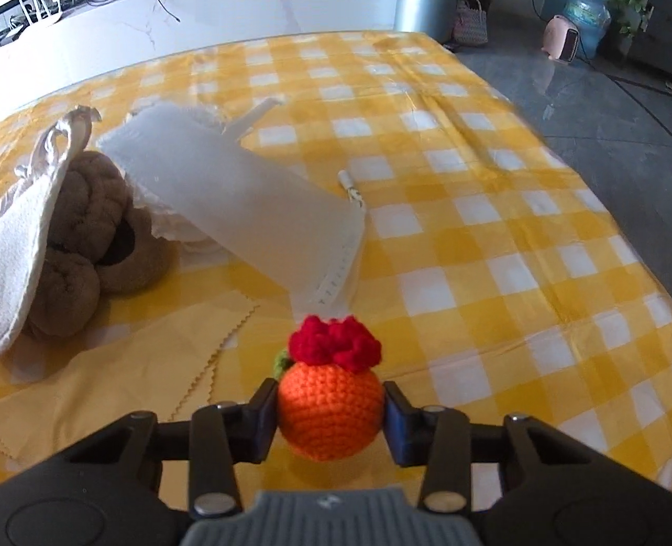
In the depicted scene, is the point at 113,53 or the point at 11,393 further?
the point at 113,53

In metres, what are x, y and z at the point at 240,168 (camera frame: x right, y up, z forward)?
(-0.048, 0.053, 0.191)

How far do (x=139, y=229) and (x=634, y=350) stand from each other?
31.9 cm

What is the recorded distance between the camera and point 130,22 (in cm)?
109.6

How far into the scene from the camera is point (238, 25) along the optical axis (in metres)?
1.27

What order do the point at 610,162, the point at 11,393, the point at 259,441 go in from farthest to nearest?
1. the point at 610,162
2. the point at 11,393
3. the point at 259,441

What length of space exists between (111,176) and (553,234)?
11.57 inches

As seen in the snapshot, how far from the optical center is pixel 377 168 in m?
0.27

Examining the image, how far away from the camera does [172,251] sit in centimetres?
22.2

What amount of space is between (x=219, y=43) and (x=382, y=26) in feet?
2.22

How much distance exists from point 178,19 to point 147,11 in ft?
0.42

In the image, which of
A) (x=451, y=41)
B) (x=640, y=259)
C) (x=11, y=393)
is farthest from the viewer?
(x=451, y=41)

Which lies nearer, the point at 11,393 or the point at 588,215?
the point at 11,393

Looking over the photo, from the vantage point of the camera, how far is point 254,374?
0.18m

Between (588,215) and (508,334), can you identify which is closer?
(508,334)

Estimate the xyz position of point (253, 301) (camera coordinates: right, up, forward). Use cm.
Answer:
(-4.4, -1.5, 20.5)

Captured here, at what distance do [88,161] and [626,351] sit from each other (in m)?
0.35

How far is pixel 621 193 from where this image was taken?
3.093 ft

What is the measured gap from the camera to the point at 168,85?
0.34 m

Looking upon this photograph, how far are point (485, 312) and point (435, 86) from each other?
253 mm

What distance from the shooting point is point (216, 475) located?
2.40 inches

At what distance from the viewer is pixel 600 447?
0.526ft

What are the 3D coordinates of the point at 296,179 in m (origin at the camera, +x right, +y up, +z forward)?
(-0.022, 0.052, 0.214)
